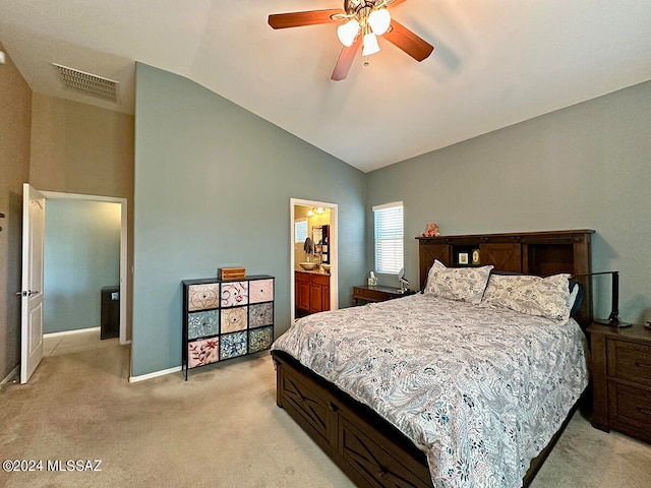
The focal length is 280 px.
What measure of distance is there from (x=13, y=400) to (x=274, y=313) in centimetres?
261

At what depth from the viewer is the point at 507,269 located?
3.34 m

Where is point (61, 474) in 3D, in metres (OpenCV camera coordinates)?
(-1.68, 1.46, 1.80)

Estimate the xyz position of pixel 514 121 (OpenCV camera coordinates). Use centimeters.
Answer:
(222, -144, 334)

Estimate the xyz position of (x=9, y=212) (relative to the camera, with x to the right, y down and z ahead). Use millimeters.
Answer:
(-3419, -336, 3074)

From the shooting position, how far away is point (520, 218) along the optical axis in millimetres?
3346

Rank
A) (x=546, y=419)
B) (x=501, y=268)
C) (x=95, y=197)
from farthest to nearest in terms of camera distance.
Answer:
(x=95, y=197) > (x=501, y=268) > (x=546, y=419)

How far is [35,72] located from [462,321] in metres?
5.30

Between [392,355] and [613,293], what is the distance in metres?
2.32

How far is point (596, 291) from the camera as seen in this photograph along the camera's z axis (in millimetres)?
2805

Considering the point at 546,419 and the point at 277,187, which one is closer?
the point at 546,419

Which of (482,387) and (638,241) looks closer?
(482,387)

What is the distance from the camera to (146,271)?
3.21 meters

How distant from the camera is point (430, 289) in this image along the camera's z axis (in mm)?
3547

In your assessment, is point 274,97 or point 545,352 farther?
point 274,97

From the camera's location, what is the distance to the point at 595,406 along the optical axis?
2.29 m

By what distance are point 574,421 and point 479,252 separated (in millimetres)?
1860

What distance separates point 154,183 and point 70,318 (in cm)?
336

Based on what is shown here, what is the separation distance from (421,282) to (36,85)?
5.67 meters

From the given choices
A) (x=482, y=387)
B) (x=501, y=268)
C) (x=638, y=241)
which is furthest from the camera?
(x=501, y=268)

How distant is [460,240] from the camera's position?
3766 mm

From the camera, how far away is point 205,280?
138 inches

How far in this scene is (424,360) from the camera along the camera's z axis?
156 centimetres
